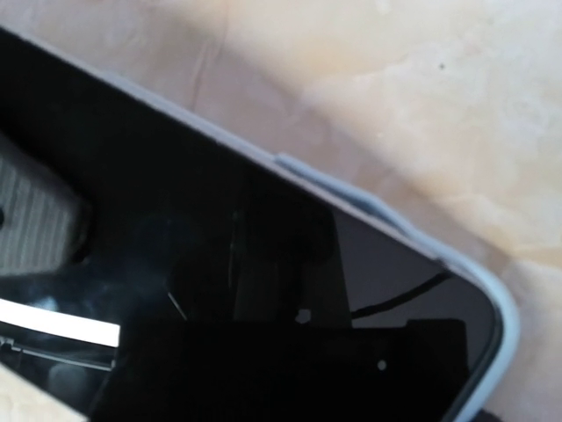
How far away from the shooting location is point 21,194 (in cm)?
8.0

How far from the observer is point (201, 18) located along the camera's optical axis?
0.450ft

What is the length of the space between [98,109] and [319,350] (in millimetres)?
65

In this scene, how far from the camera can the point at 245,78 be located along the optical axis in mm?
128

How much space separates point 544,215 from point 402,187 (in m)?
0.034

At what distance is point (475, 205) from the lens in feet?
0.329

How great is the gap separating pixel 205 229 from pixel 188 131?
0.064 ft

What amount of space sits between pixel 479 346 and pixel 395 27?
0.082 metres

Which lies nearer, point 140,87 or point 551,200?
point 551,200

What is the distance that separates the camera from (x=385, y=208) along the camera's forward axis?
0.109m

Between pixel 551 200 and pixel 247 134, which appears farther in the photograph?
pixel 247 134

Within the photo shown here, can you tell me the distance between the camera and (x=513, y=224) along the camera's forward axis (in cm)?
9.7

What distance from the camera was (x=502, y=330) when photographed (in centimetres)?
8.9

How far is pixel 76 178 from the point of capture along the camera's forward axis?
87mm

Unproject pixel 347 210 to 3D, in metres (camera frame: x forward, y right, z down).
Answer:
(0.088, 0.014, 0.000)

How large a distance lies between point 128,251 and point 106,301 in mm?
12

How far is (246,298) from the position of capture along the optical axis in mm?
89

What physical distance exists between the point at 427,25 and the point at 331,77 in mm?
29

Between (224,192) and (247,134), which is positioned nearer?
(224,192)

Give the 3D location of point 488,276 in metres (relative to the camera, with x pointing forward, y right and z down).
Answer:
(0.098, 0.049, 0.015)

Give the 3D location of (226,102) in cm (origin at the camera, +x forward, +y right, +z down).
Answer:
(13.0, -1.5, -3.2)
